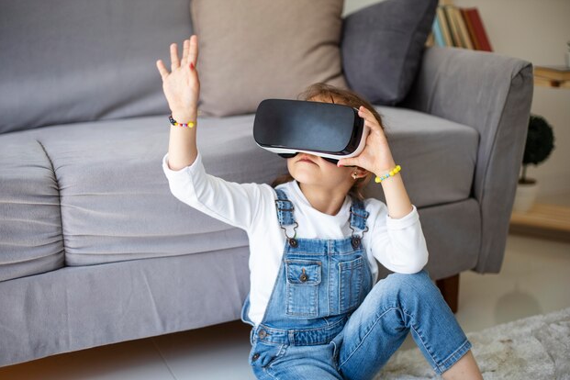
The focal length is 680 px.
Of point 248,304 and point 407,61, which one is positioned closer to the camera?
point 248,304

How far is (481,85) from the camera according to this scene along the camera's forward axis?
1723mm

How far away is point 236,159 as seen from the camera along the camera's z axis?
1.46 m

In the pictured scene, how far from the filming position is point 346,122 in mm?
1185

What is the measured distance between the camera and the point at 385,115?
5.89ft

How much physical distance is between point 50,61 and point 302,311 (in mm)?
1019

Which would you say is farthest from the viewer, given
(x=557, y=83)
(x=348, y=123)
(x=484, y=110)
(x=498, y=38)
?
(x=498, y=38)

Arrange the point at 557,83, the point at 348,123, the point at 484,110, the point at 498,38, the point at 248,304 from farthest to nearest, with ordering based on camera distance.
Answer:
the point at 498,38, the point at 557,83, the point at 484,110, the point at 248,304, the point at 348,123

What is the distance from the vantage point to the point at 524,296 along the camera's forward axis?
1935mm

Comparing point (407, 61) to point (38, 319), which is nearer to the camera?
point (38, 319)

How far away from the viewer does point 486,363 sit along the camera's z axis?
147 centimetres

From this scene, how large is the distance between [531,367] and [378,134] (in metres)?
0.65

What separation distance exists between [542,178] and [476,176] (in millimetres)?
1345

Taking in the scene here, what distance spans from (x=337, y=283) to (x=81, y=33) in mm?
1045

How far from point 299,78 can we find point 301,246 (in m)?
0.77

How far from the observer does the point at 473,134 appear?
1718 mm

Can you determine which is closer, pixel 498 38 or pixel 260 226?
pixel 260 226

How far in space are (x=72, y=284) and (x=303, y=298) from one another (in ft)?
1.49

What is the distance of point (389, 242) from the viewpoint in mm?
1278

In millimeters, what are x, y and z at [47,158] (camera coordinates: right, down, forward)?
(-494, -66, 1411)

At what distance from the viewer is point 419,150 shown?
1.64m

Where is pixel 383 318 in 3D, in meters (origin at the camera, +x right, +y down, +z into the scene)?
(0.18, 0.23, 1.22)

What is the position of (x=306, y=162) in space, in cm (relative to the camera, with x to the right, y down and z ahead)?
(4, -5, 128)
